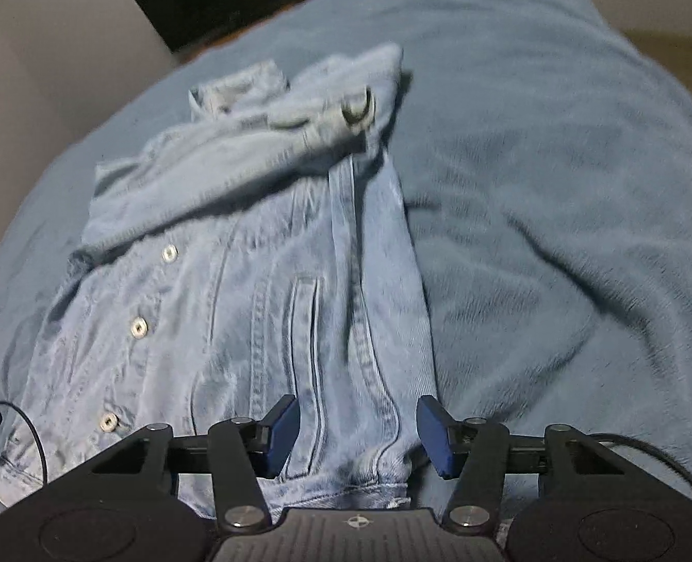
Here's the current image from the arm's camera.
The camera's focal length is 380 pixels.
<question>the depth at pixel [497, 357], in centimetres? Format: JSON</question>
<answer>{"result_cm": 22.4}</answer>
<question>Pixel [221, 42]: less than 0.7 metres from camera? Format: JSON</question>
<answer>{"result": false}</answer>
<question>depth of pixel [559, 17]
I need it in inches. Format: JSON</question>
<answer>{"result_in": 15.8}</answer>
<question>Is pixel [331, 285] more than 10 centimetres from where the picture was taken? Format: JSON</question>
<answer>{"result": true}</answer>
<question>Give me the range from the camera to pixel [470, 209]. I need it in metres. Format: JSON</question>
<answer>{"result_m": 0.296}</answer>
